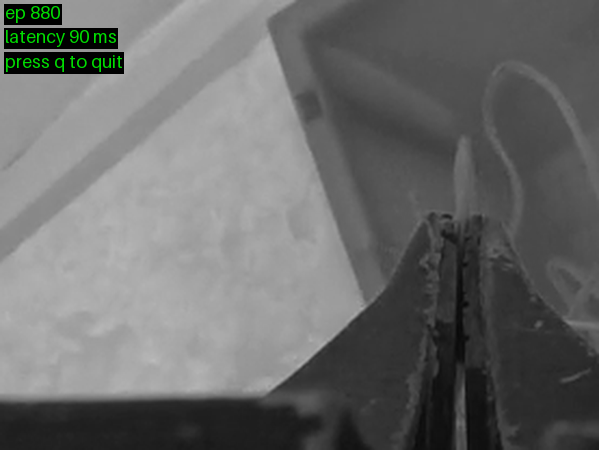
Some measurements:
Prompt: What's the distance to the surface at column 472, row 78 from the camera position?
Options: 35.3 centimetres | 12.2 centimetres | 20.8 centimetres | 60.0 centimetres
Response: 35.3 centimetres

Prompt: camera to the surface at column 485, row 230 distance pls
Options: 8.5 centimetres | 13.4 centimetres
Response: 13.4 centimetres

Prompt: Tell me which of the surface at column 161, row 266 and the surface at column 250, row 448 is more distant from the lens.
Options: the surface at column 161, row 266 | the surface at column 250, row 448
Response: the surface at column 161, row 266

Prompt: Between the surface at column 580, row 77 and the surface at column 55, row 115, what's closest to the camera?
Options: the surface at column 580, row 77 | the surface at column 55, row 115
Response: the surface at column 580, row 77

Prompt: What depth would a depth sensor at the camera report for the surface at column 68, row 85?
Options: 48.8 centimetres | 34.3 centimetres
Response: 48.8 centimetres

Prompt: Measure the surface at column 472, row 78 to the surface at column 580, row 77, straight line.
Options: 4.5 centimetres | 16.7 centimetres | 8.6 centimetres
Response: 4.5 centimetres

